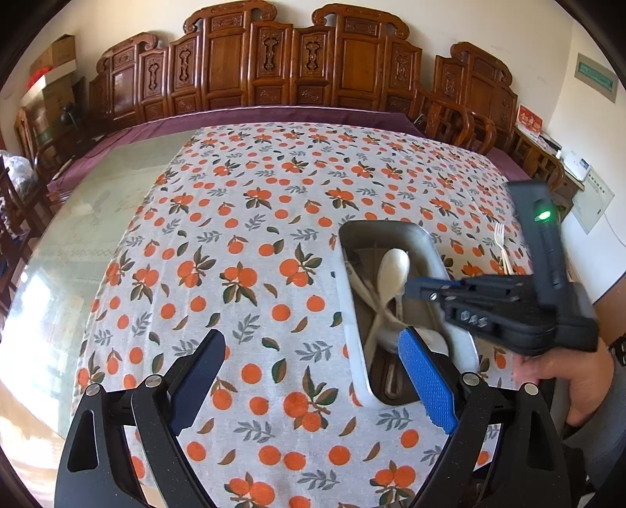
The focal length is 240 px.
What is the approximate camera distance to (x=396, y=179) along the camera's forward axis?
0.449m

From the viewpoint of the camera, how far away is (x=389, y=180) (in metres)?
0.443

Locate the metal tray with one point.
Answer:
(352, 344)

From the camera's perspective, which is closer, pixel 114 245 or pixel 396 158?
pixel 114 245

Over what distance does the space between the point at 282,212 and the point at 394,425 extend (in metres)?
0.323

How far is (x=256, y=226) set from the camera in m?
0.340

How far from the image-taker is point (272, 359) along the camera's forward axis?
231 millimetres

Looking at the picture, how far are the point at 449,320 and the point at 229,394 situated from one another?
0.677 feet

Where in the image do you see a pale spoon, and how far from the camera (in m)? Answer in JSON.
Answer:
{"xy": [393, 270], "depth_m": 0.270}

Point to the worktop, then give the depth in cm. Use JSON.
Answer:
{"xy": [243, 219], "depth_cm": 34.8}

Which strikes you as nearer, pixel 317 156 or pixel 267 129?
pixel 317 156

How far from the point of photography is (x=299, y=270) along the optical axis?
30.0 centimetres

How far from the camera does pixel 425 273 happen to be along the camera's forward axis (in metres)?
0.288

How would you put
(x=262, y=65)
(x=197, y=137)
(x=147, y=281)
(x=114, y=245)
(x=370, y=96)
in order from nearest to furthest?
1. (x=147, y=281)
2. (x=114, y=245)
3. (x=197, y=137)
4. (x=262, y=65)
5. (x=370, y=96)

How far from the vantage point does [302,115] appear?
0.934 meters

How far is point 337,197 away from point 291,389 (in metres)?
0.302

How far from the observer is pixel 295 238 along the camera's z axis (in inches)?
13.02

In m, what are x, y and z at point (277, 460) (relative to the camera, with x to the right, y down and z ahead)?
(-0.032, 0.182, 0.168)

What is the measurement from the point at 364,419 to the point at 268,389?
0.329ft

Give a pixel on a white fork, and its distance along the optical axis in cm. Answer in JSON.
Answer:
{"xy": [502, 246], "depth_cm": 35.9}

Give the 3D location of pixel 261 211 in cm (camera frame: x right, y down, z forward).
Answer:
(-7.9, -8.5, 36.1)
